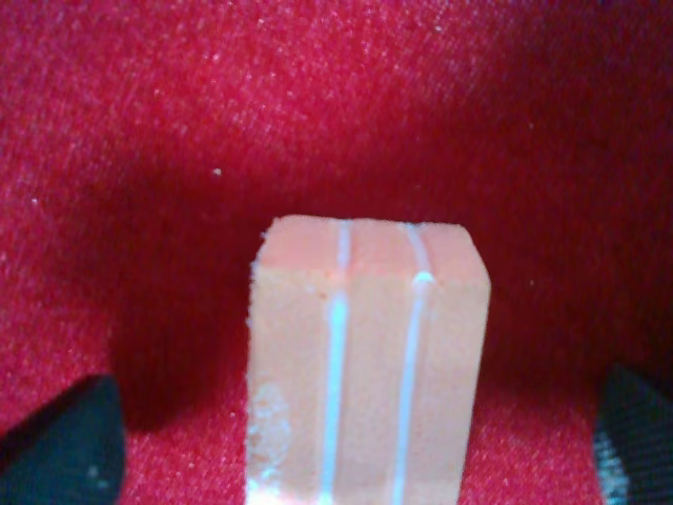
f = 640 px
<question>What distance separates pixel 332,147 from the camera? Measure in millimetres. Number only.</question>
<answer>112</answer>
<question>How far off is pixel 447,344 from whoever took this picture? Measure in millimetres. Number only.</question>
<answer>96</answer>
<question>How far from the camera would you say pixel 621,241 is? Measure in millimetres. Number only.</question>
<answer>116</answer>
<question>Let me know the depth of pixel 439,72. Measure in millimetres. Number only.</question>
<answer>108</answer>
